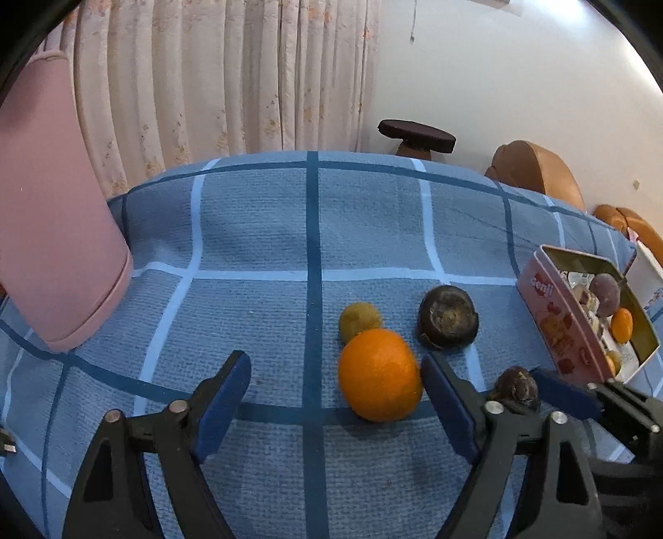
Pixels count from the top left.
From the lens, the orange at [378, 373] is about 102 mm away.
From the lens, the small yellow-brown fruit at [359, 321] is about 142 mm away.
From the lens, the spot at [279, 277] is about 191 mm away.
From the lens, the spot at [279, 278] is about 190 mm away.
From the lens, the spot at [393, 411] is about 101 mm away.
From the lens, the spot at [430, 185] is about 217 mm away.
